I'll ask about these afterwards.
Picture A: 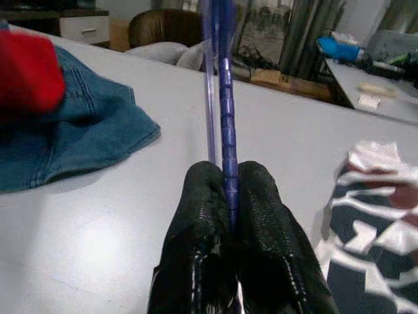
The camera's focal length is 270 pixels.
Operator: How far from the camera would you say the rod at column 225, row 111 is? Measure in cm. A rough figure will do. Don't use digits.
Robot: Ten centimetres
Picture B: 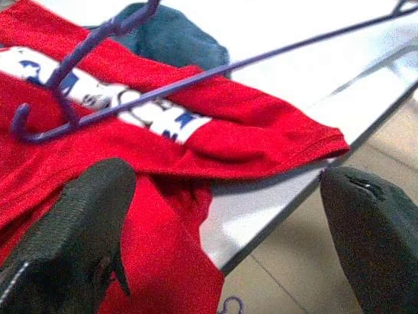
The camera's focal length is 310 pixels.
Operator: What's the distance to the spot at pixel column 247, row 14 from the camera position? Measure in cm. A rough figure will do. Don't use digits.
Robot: Thirty-seven centimetres
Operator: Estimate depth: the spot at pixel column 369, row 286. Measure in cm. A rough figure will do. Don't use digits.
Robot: Seven centimetres
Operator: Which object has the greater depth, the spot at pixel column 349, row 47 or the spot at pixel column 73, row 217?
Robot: The spot at pixel column 349, row 47
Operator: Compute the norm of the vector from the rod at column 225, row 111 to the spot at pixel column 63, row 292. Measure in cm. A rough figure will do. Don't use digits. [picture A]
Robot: Nineteen centimetres
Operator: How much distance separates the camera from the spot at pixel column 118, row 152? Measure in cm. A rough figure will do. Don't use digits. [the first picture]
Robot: Thirty-four centimetres
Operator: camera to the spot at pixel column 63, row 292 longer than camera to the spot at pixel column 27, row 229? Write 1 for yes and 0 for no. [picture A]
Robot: 0
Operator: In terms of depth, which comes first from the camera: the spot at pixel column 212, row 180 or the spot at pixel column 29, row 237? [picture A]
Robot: The spot at pixel column 212, row 180
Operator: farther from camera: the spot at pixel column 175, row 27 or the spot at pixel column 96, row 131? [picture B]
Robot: The spot at pixel column 175, row 27
